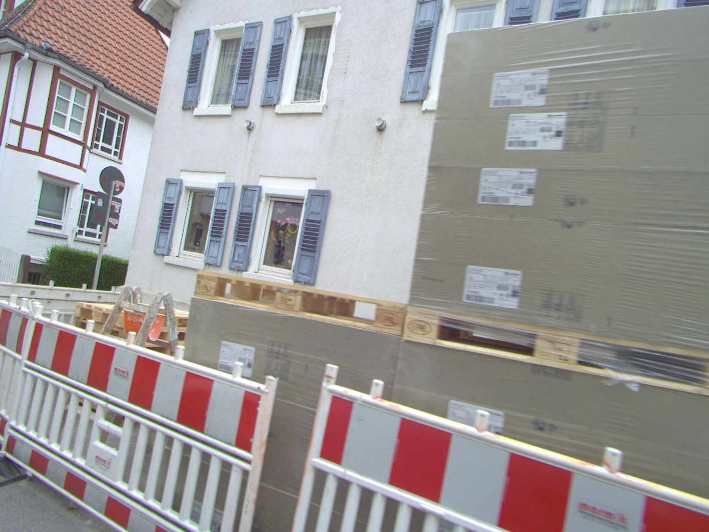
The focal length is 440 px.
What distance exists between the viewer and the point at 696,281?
63.3 inches

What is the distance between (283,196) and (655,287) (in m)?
6.59

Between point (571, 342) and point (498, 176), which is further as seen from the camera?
point (498, 176)

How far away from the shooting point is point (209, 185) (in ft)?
27.8

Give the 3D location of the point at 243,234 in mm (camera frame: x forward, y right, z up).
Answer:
(7903, -2033, 557)

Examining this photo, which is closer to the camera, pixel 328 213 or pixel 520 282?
pixel 520 282

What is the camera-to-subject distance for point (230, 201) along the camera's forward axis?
8.10 m

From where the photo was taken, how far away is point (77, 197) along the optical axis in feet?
46.4

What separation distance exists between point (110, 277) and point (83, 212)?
3.34 meters

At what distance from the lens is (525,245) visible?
1788 millimetres

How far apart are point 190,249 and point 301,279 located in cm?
318

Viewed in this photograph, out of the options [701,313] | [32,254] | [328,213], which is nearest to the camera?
[701,313]

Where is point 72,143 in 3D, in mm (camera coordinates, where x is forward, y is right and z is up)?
(13703, -9101, 3791)

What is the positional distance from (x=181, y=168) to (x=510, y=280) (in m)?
8.31

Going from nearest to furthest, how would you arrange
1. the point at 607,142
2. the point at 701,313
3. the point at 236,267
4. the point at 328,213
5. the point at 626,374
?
the point at 701,313 → the point at 607,142 → the point at 626,374 → the point at 328,213 → the point at 236,267

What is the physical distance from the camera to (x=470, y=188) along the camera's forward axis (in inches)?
75.6

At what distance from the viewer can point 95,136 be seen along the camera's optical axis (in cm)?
1489

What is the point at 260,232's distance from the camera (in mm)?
7854

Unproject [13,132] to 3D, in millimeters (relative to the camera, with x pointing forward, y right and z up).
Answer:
(12585, -10157, 3819)

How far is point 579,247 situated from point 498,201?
35cm

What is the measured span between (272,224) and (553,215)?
6662 mm

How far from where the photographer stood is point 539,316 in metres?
1.76

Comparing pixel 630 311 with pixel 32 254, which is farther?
pixel 32 254
